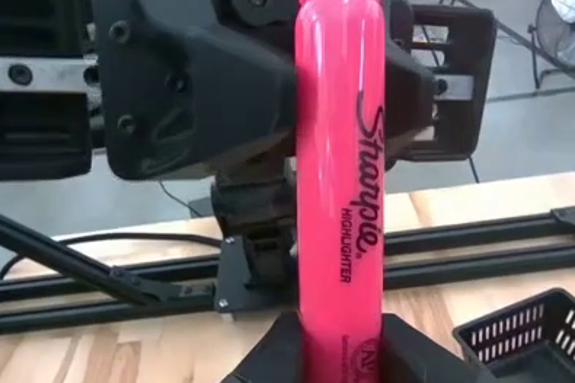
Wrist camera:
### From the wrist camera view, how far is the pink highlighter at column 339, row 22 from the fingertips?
It's 64mm.

